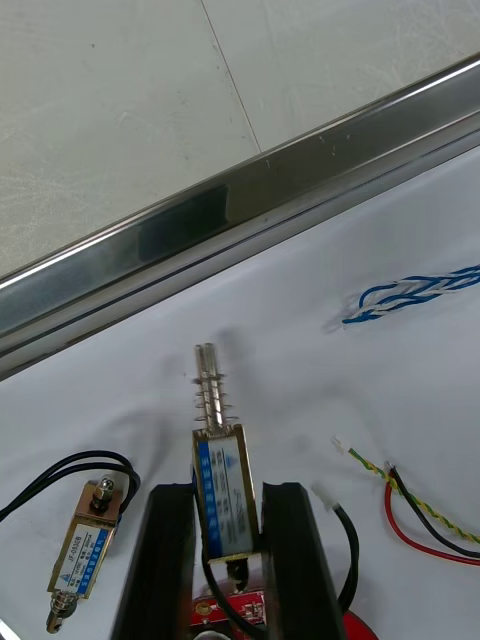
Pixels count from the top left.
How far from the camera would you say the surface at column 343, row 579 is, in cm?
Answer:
around 15.2 cm
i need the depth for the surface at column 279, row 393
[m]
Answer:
around 0.132 m
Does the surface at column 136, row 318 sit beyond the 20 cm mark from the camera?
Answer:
no
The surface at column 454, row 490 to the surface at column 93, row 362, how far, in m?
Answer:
around 0.141 m
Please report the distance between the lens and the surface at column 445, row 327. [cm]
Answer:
around 13.3 cm
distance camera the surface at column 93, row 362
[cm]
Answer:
around 12.3 cm
